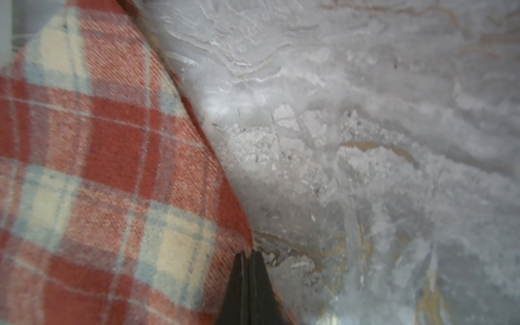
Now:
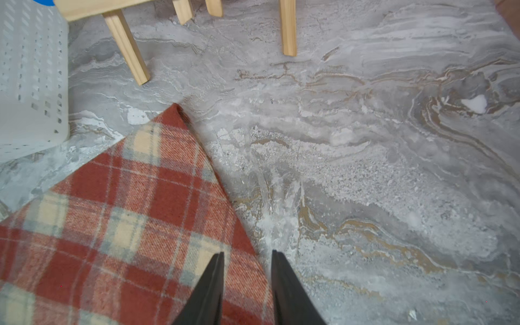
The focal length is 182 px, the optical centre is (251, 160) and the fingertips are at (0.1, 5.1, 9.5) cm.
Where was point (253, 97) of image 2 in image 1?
[355, 49]
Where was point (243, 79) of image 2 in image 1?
[339, 7]
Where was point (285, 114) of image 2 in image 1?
[420, 97]
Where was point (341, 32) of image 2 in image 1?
out of view
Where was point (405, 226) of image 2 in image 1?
out of view
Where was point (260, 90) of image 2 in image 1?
[373, 36]
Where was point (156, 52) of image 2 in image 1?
out of view
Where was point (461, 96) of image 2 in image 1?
out of view
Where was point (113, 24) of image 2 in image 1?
out of view
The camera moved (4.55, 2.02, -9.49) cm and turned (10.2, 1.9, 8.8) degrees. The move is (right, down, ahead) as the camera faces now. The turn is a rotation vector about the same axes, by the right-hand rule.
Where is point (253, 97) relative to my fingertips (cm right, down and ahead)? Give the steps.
In image 1: (355, 49)
Lens distortion: small
Corrected for the turn = (355, 49) rotated by (-10.2, -1.9, -8.8) degrees = (324, 79)
Disparity in x = 324 - 253 = 71 px
Pixels from centre = 324 - 251 = 73 px
Depth = (focal length * move right - pixels from centre * move ahead) / disparity = (182 * 4.55 - 73 * (-9.49)) / 71 = (828.1 - (-692.77)) / 71 = 1520.87 / 71 = 21.4 cm
Right of the camera ≈ 0.2 cm
Down from the camera ≈ -7.0 cm
Offset = (right, down, depth) - fingertips = (0.2, -7.0, 21.4) - (0.1, 5.1, 9.5) = (0.1, -12.1, 11.9) cm
Would closing now pinch that exact spot? no
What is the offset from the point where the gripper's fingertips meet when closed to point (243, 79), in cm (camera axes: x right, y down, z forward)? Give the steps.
In image 1: (339, 7)
Lens distortion: small
Corrected for the turn = (339, 7) rotated by (-10.2, -1.9, -8.8) degrees = (303, 48)
Disparity in x = 303 - 243 = 60 px
Pixels from centre = 303 - 251 = 52 px
Depth = (focal length * move right - pixels from centre * move ahead) / disparity = (182 * 4.55 - 52 * (-9.49)) / 60 = (828.1 - (-493.48)) / 60 = 1321.58 / 60 = 22.0 cm
Right of the camera ≈ -1.0 cm
Down from the camera ≈ -9.2 cm
Offset = (right, down, depth) - fingertips = (-1.0, -9.2, 22.0) - (0.1, 5.1, 9.5) = (-1.1, -14.3, 12.5) cm
Would closing now pinch that exact spot? no
